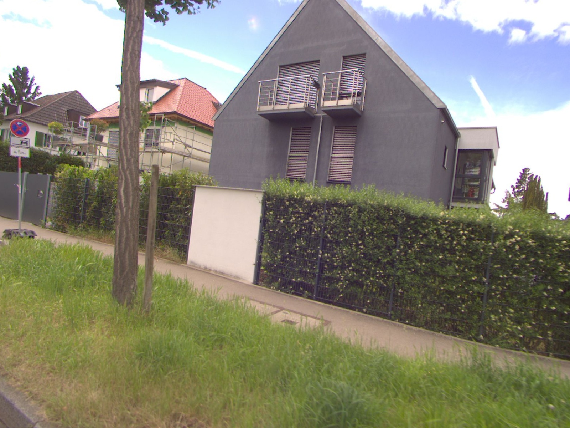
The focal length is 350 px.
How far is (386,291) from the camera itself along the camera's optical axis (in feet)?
19.3

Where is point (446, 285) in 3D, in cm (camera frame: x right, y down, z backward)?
(246, 106, -524)

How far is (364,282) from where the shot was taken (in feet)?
18.7

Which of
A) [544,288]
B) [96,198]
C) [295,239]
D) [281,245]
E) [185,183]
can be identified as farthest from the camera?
[96,198]

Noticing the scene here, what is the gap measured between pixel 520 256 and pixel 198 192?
615 centimetres

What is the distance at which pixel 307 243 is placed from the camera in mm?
6459

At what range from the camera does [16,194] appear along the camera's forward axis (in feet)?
42.8

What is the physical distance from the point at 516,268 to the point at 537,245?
490 mm

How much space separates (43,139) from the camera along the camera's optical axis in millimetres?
33590

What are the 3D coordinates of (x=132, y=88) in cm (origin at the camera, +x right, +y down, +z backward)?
(-152, -120, -361)

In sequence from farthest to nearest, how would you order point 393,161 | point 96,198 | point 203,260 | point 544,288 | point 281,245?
1. point 393,161
2. point 96,198
3. point 203,260
4. point 281,245
5. point 544,288

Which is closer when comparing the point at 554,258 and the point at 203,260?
the point at 554,258

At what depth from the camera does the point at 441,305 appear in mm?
5393

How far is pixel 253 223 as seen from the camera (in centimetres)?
697

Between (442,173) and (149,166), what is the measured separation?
1926 cm

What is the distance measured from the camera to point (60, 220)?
37.6 ft

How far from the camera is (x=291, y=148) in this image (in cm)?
1575

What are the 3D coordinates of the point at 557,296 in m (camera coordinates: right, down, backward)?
(4.05, 1.19, -5.03)

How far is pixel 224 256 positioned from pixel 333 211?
260 cm

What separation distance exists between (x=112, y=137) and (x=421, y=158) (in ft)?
68.9

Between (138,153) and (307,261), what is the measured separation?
12.7ft

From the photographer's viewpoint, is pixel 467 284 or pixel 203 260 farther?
pixel 203 260

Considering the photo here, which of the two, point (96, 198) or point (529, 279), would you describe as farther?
point (96, 198)
